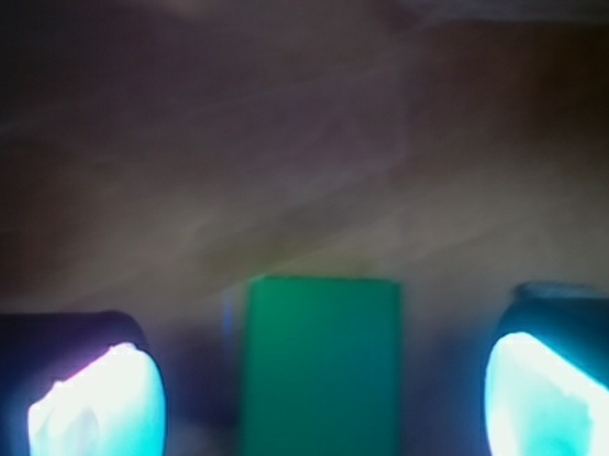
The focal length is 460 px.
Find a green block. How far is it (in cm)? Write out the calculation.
Position in the image: (320, 364)
Endpoints: (244, 392), (399, 395)
Size in the image = √((399 - 244)² + (395 - 392)²) = 155 px
True size ≈ 2.8 cm
Depth = focal length · true size / size in the image = 460 · 2.8 / 155 = 8.3 cm
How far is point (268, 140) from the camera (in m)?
0.093
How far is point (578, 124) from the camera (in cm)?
9.3
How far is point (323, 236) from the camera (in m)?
0.094
